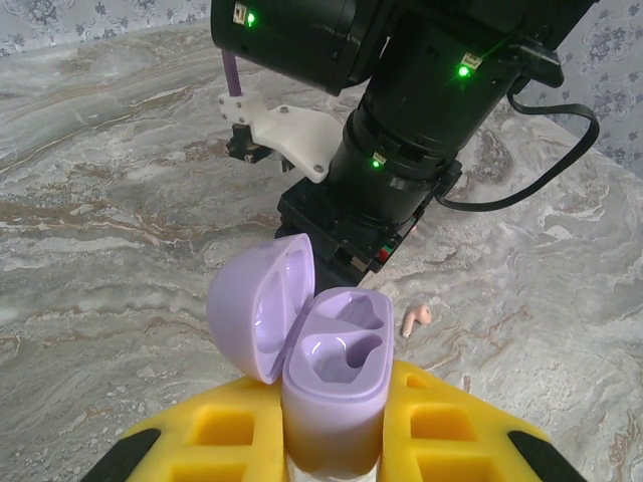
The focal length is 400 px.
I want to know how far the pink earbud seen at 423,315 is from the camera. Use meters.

Looks like 0.309 m.

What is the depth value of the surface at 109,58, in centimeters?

42.0 cm or so.

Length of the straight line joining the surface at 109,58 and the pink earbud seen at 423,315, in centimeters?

Around 41.7 cm.

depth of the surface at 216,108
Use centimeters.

Approximately 41.3 cm.

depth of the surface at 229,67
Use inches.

The camera is 7.9 in from the surface at 229,67.

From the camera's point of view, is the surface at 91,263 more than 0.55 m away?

nope

